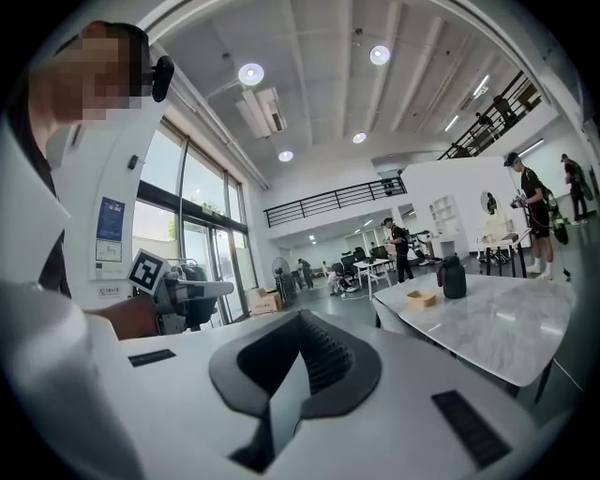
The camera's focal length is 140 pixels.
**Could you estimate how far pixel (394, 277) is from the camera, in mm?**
3601mm

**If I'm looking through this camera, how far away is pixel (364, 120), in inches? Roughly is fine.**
187in

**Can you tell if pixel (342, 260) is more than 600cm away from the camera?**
No

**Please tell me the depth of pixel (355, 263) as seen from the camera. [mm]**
3448mm

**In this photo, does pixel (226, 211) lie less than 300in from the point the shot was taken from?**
Yes

